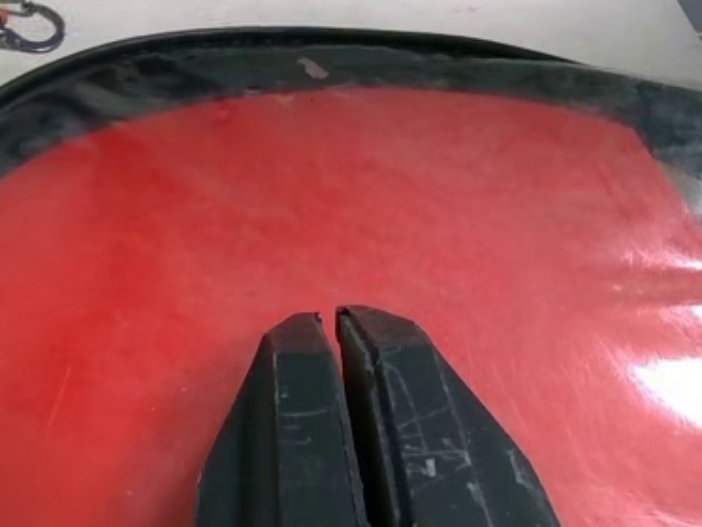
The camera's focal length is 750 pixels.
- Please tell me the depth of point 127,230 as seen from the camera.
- It's roughly 13 cm from the lens.
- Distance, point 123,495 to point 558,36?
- ~17 cm
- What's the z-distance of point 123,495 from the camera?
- Roughly 10 cm from the viewpoint.
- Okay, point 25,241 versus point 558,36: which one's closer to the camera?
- Point 25,241, by the look of it.
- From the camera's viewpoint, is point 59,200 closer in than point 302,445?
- No.
